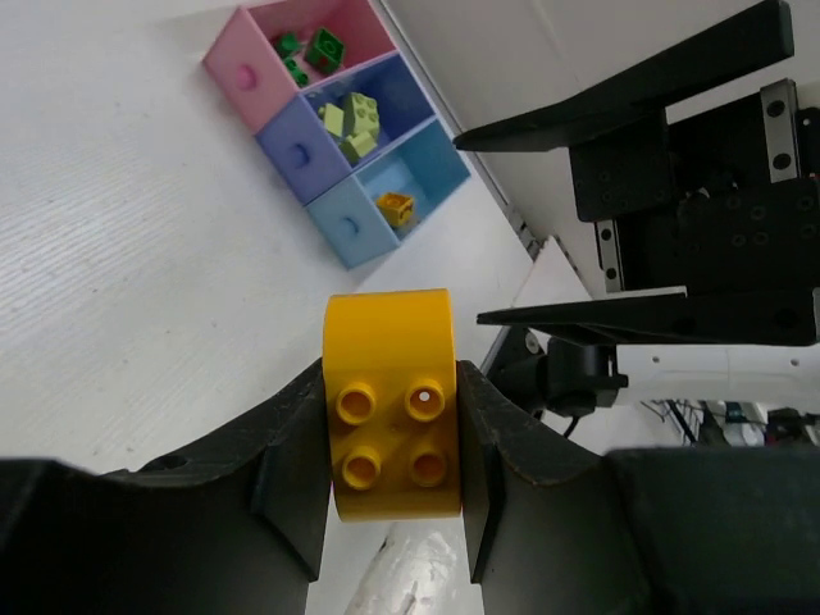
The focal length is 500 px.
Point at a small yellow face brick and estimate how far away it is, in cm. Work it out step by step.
Location: (388, 359)
Opposite edges: (385, 294), (397, 518)
Size in the image = sqrt((397 - 385)^2 + (518 - 294)^2) = 224 px
True size ≈ 5.6 cm
Depth = focal length * true size / size in the image = 500 * 5.6 / 224 = 12.5 cm
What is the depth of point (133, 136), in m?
0.372
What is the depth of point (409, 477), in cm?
12.0
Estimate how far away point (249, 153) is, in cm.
44.1
